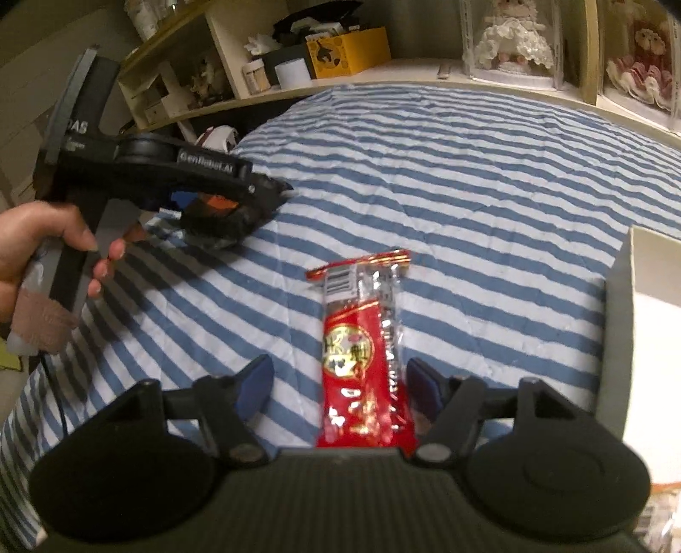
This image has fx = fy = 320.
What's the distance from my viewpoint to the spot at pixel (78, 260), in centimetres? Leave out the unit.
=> 15.1
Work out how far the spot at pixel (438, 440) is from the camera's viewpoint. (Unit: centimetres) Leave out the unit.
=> 6.1
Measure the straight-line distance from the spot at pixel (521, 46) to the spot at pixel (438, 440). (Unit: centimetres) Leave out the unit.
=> 49.2
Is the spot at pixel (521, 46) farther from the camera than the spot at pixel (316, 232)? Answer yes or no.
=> Yes
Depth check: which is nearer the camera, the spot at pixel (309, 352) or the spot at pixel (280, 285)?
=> spot at pixel (309, 352)
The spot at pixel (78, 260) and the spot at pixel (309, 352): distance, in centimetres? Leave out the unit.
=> 16.2
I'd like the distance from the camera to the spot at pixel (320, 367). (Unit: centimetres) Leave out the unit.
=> 17.2
